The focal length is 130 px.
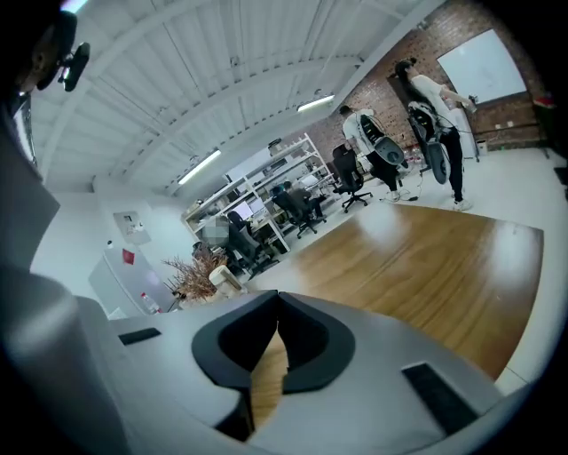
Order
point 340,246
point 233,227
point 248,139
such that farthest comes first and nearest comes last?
point 248,139 → point 233,227 → point 340,246

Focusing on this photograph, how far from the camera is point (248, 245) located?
195.4cm

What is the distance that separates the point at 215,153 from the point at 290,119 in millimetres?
2410

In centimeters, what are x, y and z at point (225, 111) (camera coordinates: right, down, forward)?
(-108.7, -219.8, 200.2)

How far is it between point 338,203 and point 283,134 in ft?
8.373

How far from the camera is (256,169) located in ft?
10.474

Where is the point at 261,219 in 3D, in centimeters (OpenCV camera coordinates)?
(-40.7, -11.4, 256.0)

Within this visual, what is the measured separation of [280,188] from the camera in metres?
2.393

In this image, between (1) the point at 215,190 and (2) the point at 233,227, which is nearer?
(2) the point at 233,227

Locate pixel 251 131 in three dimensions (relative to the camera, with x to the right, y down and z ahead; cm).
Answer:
(-81.4, -250.4, 307.0)

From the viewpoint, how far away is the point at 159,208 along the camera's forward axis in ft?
7.610

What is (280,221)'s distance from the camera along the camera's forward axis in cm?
346.4

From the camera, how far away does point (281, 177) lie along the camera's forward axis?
11.623 feet

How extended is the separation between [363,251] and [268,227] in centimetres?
253.9

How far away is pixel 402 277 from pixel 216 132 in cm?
355.0

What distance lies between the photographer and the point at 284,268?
19.74 inches

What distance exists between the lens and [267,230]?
282.3 centimetres

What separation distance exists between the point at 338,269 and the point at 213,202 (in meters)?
3.623

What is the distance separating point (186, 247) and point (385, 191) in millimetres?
4263

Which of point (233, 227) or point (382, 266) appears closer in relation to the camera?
point (382, 266)

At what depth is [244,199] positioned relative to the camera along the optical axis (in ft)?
10.396

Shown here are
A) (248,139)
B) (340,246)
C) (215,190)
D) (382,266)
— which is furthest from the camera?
(215,190)
